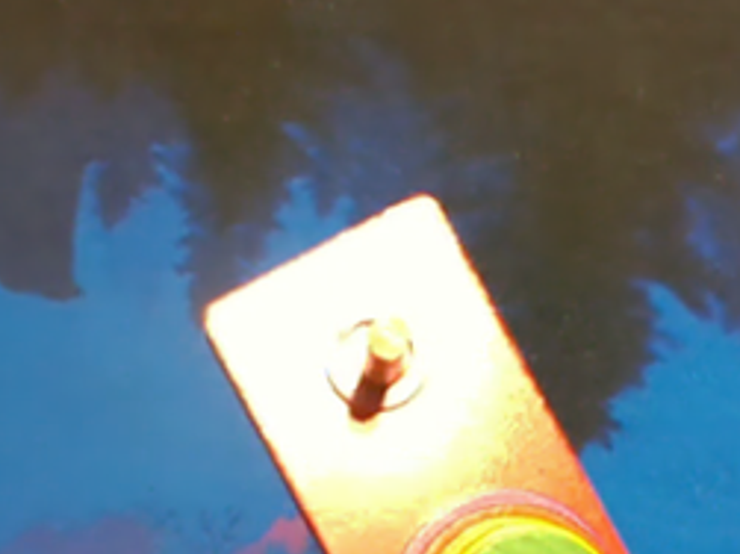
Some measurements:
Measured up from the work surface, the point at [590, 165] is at 0.0 inches.
